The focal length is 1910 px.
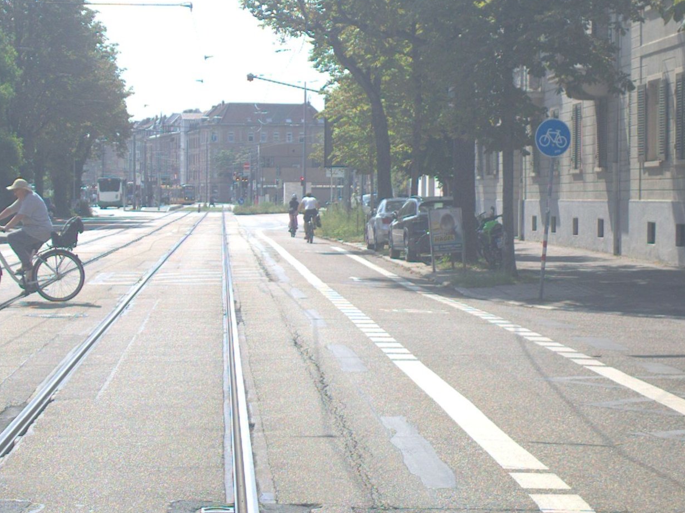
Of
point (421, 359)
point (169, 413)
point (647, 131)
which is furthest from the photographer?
point (647, 131)

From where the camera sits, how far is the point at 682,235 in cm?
3902

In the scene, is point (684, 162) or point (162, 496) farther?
point (684, 162)

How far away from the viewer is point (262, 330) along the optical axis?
69.4 ft

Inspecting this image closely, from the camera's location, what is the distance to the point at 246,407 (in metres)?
13.9

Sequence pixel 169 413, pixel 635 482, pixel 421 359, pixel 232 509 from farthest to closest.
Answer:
pixel 421 359, pixel 169 413, pixel 635 482, pixel 232 509

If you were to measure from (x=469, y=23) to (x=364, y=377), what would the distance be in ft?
60.3

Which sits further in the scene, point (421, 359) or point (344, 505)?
point (421, 359)

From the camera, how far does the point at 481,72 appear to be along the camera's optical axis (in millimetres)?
33112

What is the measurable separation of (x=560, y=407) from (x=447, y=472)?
143 inches

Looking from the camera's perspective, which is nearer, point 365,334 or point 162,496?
point 162,496

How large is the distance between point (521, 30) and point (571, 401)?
21423 mm

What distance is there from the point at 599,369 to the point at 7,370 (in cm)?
530

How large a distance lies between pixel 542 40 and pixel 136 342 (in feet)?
48.4

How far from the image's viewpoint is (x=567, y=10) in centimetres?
3363

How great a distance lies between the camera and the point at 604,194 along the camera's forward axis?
48.8 metres

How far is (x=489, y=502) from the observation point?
9.68 m

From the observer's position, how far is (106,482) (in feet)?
32.8

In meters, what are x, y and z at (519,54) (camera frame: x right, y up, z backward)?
(3.02, 3.43, -32.61)

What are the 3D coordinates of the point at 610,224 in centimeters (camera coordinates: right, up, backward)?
(669, 80, -4784)

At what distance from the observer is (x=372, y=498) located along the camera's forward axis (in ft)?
31.6

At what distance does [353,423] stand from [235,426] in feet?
2.64

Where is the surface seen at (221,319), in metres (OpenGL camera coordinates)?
(-1.45, -0.75, -22.94)
